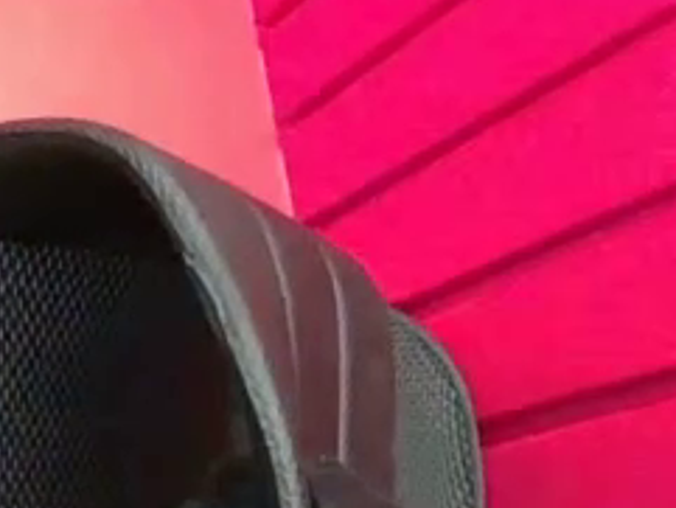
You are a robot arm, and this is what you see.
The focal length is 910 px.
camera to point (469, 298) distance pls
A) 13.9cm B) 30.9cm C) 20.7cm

C)

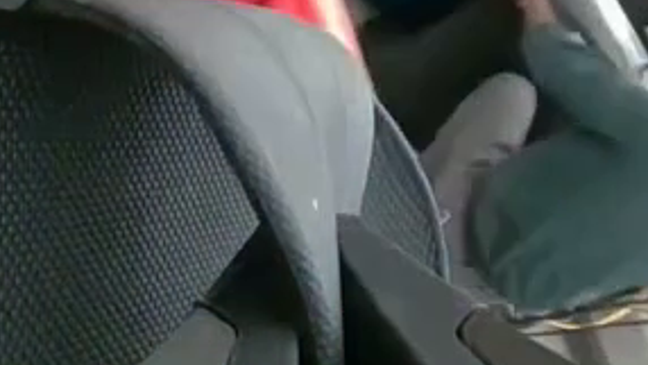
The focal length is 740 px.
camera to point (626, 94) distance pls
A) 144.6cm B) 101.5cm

A)

